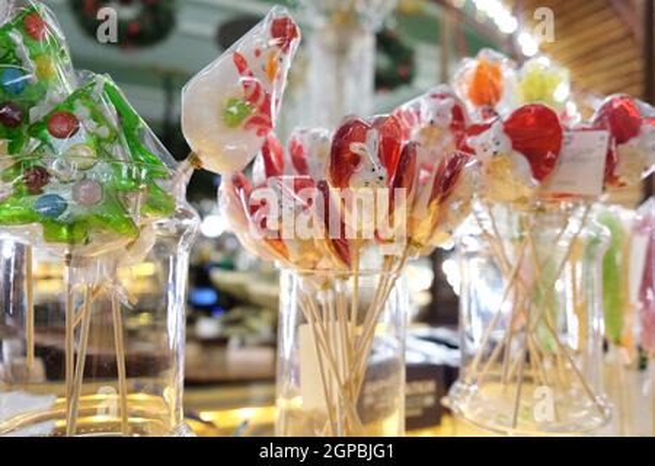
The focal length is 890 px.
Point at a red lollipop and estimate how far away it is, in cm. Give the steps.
Location: (617, 128)
Opposite edges: (612, 185), (620, 95)
Size in the image = √((620 - 612)² + (185 - 95)²) = 90 px
Real size ≈ 7.5 cm
Depth = focal length · real size / size in the image = 890 · 7.5 / 90 = 74.2 cm
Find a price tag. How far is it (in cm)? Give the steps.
Location: (581, 163)
Opposite edges: (568, 194), (596, 131)
Size in the image = √((596 - 568)² + (194 - 131)²) = 69 px
Real size ≈ 5.6 cm
Depth = focal length · real size / size in the image = 890 · 5.6 / 69 = 72.2 cm
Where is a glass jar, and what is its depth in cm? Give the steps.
Location: (532, 319)
Opposite edges: (532, 206), (532, 433)
Size in the image = 433 - 206 = 227 px
Real size ≈ 20.1 cm
Depth = focal length · real size / size in the image = 890 · 20.1 / 227 = 78.8 cm
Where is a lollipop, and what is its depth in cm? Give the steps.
Location: (240, 95)
Opposite edges: (203, 163), (286, 12)
Size in the image = √((286 - 203)² + (163 - 12)²) = 172 px
Real size ≈ 12.3 cm
Depth = focal length · real size / size in the image = 890 · 12.3 / 172 = 63.6 cm
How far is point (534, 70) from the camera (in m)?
0.80
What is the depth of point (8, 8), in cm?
63.4
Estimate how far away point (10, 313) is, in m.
0.65
